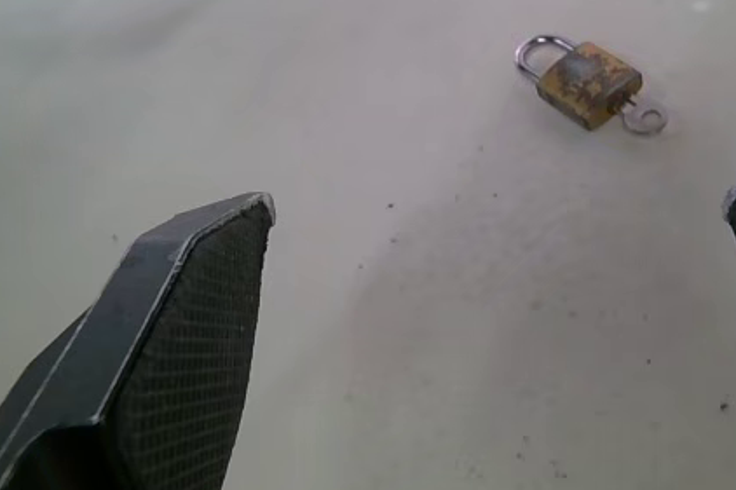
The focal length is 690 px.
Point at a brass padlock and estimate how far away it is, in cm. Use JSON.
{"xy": [588, 84], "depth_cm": 20.6}
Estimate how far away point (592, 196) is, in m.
0.194
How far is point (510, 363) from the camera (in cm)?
16.9
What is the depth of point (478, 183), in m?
0.210
